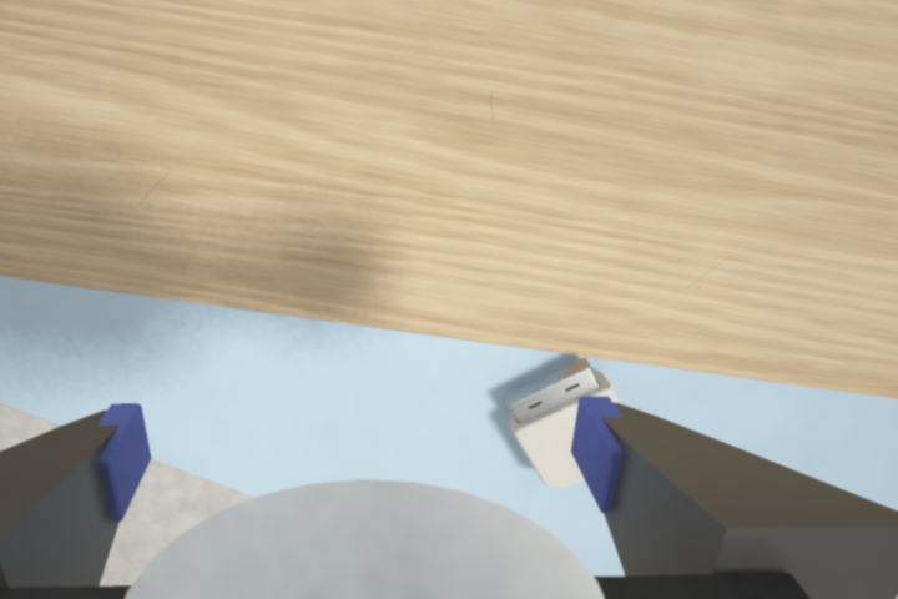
Input: I need the offset from my fingertips to the spot at pixel (11,288) along my own left/right, up/down and forward/back axes. Answer in cm.
Output: It needs 11.4 centimeters to the left, 0.2 centimeters up and 7.4 centimeters forward.
Input: How far is the plug from my fingertips? Answer in cm.
Output: Around 10.0 centimeters to the plug.
Input: to point at the spot at pixel (795,77) how must the gripper move in left right and up down
Answer in cm.
Output: Roughly 12.5 centimeters to the right and 6.7 centimeters up.
